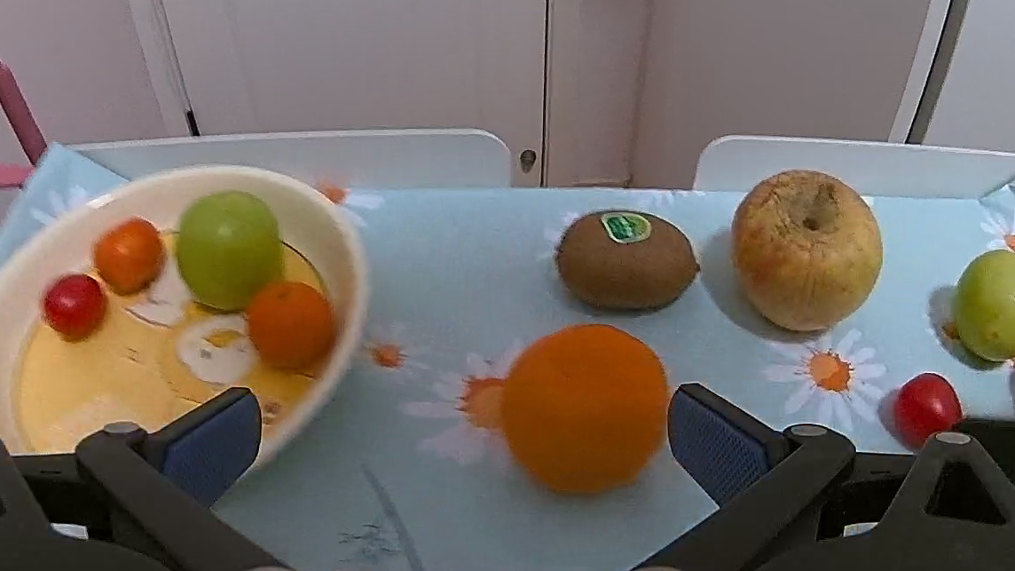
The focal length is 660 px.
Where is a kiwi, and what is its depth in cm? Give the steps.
Pixel: (626, 261)
Edges: (554, 261), (697, 261)
Span in the image = 697 − 554 = 143 px
True span ≈ 6.6 cm
Depth = focal length × true span ÷ span in the image = 660 × 6.6 ÷ 143 = 30.5 cm
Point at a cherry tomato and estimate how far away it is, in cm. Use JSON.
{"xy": [74, 305], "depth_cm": 27.3}
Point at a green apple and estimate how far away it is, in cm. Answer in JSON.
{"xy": [230, 248], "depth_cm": 27.6}
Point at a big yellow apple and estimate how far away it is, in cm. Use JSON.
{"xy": [806, 250], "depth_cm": 24.9}
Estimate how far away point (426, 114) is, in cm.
133.3
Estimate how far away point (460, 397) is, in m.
0.267
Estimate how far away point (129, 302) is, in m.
0.300
